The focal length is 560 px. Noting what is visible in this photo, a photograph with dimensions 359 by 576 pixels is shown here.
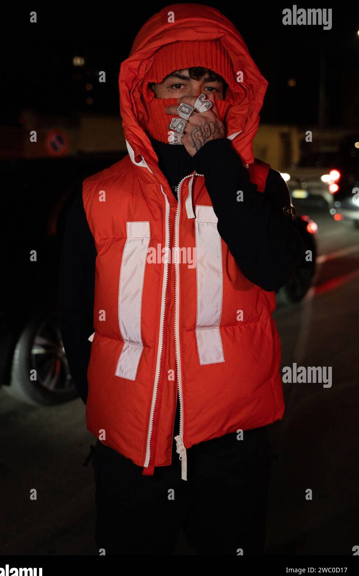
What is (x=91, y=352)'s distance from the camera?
1.86m

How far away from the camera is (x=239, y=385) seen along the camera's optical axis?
1.71 meters

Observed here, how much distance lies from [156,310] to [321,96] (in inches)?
1225

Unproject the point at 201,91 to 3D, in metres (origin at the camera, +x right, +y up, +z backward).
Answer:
(0.07, 0.65, -1.84)

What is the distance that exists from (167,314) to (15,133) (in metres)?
23.3

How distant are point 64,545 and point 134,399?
4.71 feet

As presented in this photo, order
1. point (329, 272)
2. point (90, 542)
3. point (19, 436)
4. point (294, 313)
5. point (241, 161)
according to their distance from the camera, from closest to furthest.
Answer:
point (241, 161), point (90, 542), point (19, 436), point (294, 313), point (329, 272)

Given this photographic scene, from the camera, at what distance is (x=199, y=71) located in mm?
1803

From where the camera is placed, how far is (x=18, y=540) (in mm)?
2747

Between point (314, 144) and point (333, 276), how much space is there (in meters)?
27.5

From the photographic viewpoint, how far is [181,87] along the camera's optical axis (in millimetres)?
1820

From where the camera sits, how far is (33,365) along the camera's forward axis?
13.0 feet

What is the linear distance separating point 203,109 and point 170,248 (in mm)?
420

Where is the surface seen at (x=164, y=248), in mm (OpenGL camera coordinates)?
(-45, 116, -1668)

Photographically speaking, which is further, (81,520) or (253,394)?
(81,520)

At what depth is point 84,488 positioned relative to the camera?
10.4ft

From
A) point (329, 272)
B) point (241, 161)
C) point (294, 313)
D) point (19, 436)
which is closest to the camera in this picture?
point (241, 161)

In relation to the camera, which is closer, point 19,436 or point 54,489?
point 54,489

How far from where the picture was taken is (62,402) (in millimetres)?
4192

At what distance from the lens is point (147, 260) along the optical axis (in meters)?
1.68

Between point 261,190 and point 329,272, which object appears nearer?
point 261,190

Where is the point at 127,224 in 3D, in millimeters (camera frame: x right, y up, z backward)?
(-160, 194, -1710)

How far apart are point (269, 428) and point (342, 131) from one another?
35.3 m
